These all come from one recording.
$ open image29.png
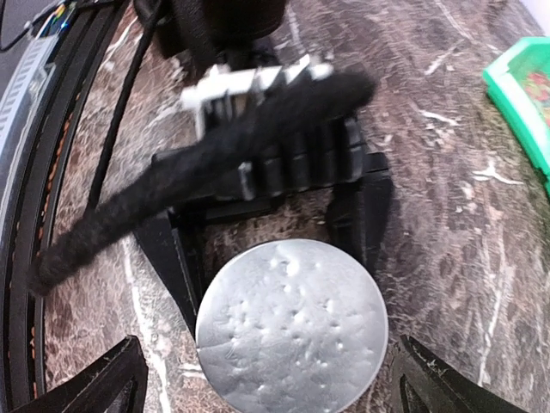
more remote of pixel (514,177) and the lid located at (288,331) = pixel (514,177)
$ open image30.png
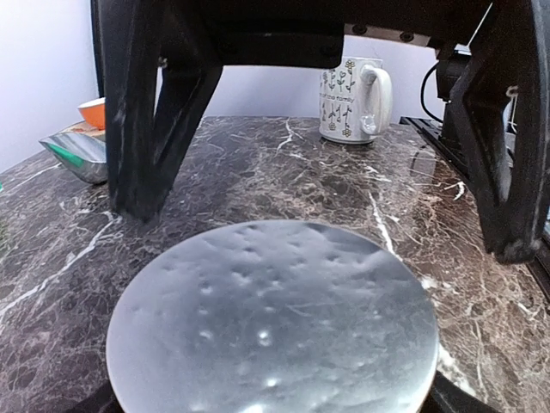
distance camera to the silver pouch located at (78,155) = 262 millimetres
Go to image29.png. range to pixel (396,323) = 176 millimetres
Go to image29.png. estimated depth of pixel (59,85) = 221 millimetres
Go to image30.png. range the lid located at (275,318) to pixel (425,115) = 664 millimetres
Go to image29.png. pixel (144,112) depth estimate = 214 millimetres
